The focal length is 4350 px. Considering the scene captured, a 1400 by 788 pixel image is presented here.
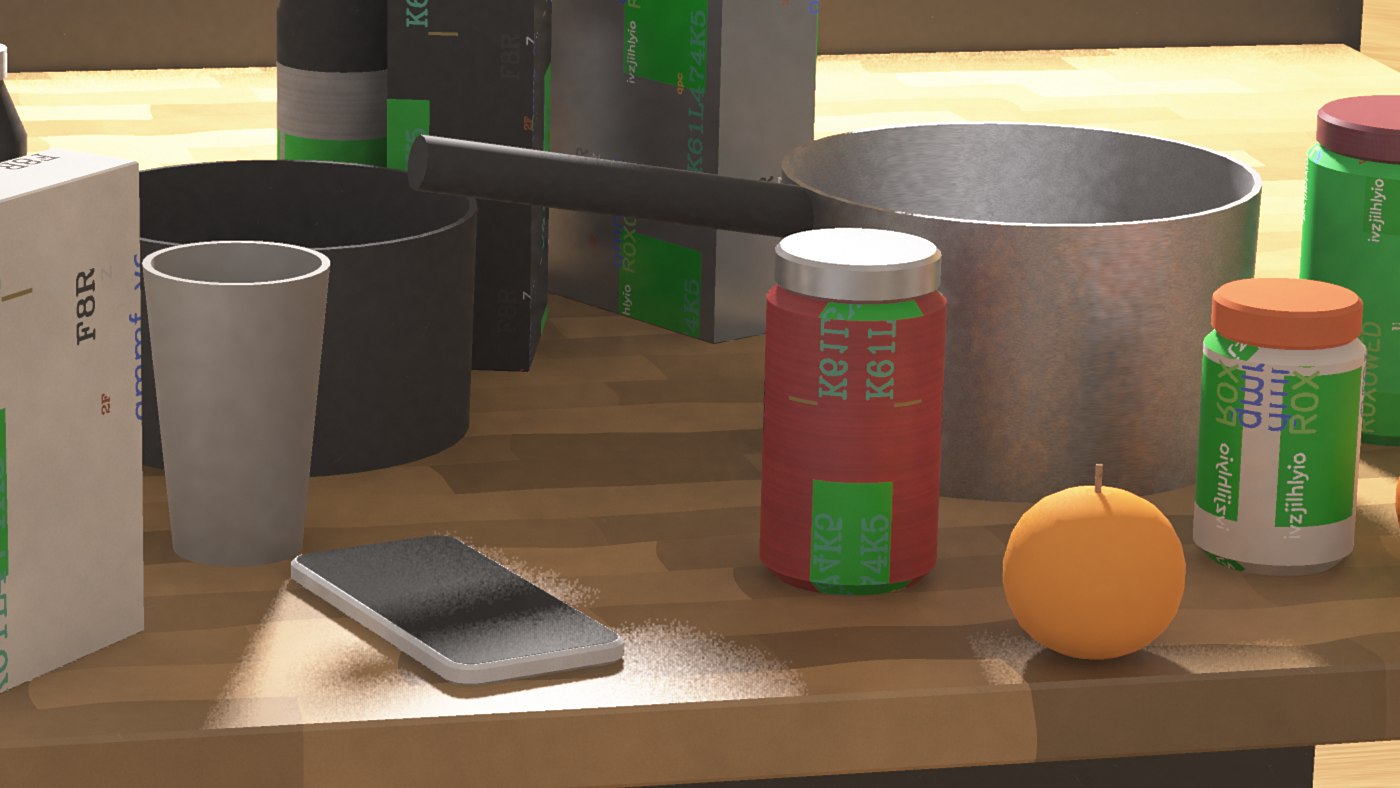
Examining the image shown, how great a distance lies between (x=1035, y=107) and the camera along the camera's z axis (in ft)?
8.257

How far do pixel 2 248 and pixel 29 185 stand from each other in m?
0.029

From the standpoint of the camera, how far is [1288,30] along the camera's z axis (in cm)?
272.1

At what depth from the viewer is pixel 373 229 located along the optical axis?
1888 millimetres

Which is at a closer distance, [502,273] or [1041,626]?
[1041,626]

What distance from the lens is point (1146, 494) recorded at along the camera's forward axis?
1.763 m

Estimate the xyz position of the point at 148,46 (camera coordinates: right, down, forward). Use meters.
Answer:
(-0.324, -0.204, 2.559)

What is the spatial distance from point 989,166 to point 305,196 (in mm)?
300

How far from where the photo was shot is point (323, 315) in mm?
1639

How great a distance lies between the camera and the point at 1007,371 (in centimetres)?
173.4

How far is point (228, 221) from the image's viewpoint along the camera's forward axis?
1892 millimetres

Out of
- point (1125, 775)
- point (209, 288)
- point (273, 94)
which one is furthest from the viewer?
point (1125, 775)

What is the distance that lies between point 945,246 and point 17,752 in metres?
0.460

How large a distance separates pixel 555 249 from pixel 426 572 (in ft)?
1.512

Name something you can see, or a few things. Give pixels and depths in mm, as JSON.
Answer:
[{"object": "phone", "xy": [456, 610], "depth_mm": 1573}, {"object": "jar", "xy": [1280, 426], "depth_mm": 1642}]

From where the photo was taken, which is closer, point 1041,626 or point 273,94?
point 1041,626

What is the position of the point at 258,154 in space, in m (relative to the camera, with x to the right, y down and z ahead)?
(-0.238, -0.129, 2.345)

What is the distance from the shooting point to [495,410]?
1.863 metres
